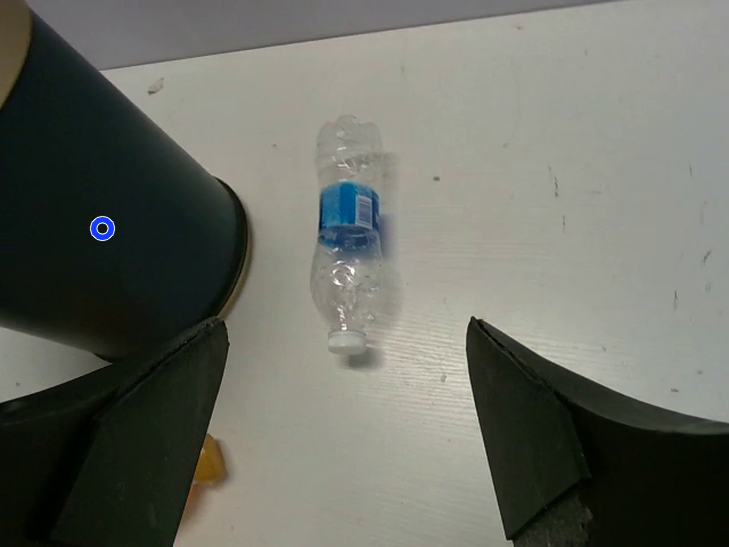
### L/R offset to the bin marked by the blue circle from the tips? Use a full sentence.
Centering the tool tip on the bin marked by the blue circle calls for a sideways translation of 186mm left.

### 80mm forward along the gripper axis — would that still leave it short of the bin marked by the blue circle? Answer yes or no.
yes

